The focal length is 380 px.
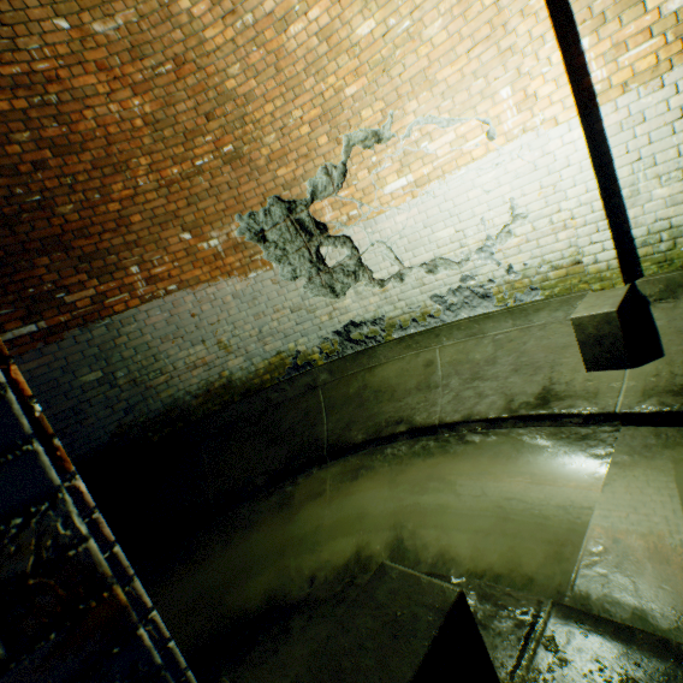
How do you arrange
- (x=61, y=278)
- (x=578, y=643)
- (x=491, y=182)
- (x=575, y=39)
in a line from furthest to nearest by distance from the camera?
(x=61, y=278)
(x=491, y=182)
(x=575, y=39)
(x=578, y=643)

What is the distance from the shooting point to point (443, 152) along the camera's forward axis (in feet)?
13.7

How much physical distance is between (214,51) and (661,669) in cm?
546

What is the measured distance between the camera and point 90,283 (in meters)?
4.68

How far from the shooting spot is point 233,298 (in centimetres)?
527

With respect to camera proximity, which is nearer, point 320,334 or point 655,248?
point 655,248

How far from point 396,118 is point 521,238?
6.28 feet

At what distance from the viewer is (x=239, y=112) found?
446 centimetres

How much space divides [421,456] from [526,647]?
1.97 metres

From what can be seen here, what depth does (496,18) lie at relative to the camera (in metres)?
3.38

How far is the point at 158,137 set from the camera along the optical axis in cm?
446

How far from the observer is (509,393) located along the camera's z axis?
3632 millimetres

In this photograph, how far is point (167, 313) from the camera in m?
5.05

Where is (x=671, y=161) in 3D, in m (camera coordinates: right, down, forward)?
(2.74, -1.49, 3.11)

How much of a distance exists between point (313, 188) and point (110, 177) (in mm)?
2334

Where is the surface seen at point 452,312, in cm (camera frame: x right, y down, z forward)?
(140, -37, 479)

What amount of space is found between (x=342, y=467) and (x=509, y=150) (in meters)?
3.61

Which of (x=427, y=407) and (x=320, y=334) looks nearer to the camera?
(x=427, y=407)

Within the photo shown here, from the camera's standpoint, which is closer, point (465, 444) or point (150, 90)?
point (465, 444)

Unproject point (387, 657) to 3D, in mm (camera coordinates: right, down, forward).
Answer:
(136, 917, 1117)

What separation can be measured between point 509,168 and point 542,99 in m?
0.67

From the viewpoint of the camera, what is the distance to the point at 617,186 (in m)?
3.40

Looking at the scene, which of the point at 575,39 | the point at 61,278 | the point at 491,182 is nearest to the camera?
the point at 575,39
